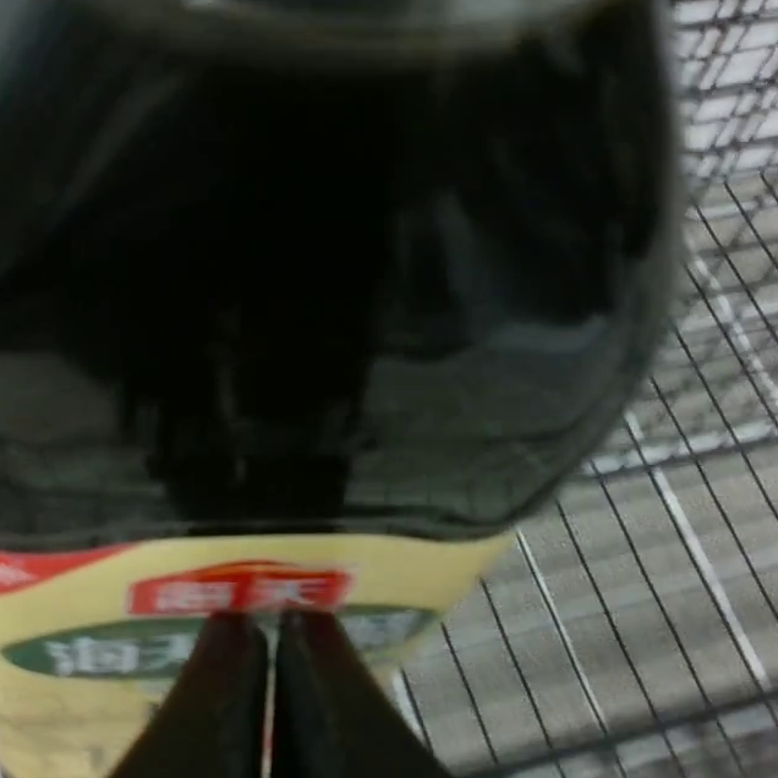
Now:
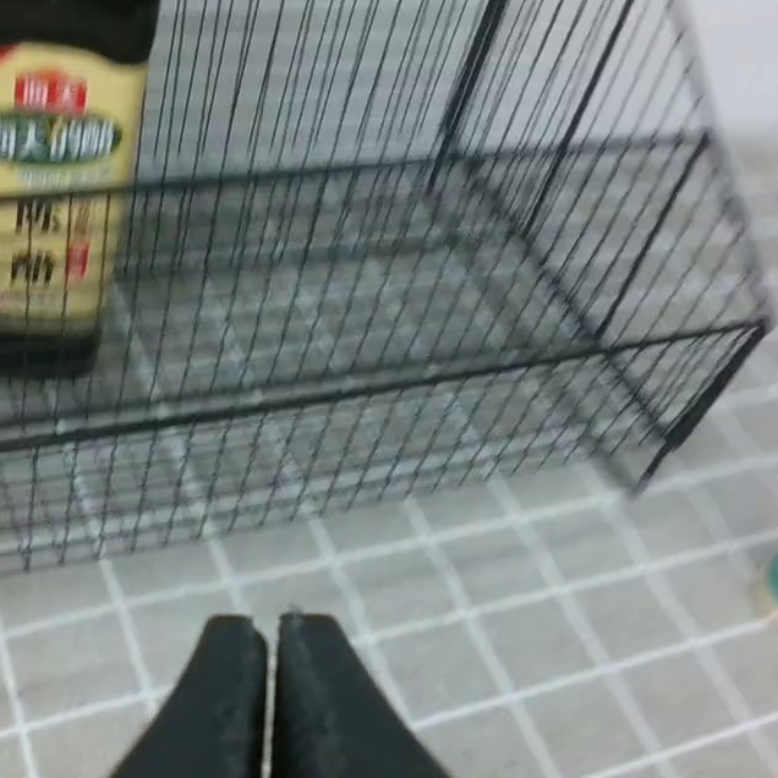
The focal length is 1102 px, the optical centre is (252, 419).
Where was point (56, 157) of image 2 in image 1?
hidden
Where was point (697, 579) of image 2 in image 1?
out of view
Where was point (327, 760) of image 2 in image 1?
on the gripper
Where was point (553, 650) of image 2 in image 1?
out of view
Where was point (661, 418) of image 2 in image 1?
out of view
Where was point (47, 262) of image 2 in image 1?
hidden
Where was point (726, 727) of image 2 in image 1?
out of view
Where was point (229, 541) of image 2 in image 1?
out of view
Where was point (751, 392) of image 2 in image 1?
out of view
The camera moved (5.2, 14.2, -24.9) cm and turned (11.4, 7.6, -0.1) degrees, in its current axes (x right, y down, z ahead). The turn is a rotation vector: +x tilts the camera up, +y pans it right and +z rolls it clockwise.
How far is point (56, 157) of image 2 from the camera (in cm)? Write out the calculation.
Match in image 1: hidden, so can't triangulate
Depth ~ 36.4 cm
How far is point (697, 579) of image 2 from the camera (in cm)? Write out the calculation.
Match in image 1: out of view, so can't triangulate
Depth ~ 51.3 cm
